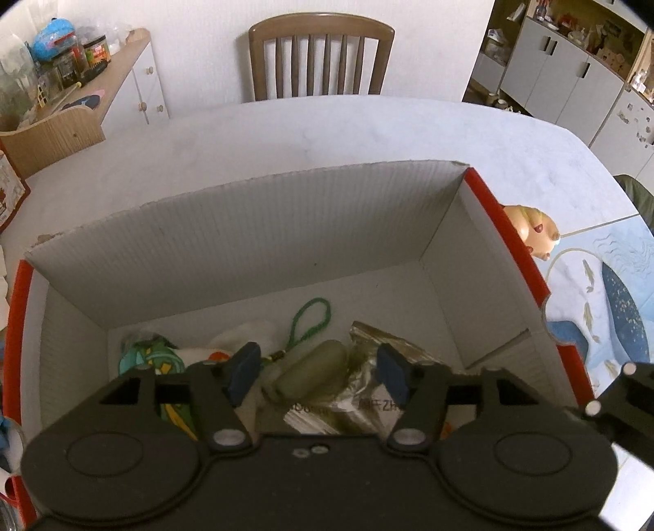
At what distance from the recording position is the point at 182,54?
0.701 metres

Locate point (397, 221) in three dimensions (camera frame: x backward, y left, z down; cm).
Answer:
(-19.3, -5.0, -3.7)

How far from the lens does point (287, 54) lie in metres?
0.750

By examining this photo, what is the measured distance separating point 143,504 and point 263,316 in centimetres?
18.5

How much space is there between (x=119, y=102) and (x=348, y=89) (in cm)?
77.0

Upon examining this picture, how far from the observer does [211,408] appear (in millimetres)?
69

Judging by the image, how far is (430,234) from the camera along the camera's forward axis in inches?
8.55

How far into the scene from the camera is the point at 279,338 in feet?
0.698

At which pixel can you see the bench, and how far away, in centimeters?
(327,135), 33.9 centimeters

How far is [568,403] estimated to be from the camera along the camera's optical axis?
0.352 ft

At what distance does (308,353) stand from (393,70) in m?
1.205

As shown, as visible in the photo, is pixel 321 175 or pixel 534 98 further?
pixel 534 98

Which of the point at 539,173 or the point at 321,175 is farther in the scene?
the point at 539,173

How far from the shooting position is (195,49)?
0.701m

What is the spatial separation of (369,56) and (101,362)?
1065mm

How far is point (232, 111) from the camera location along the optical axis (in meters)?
0.359

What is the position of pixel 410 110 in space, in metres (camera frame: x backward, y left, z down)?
(-0.390, -0.132, -0.250)

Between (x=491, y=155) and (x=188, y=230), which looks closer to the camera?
(x=188, y=230)
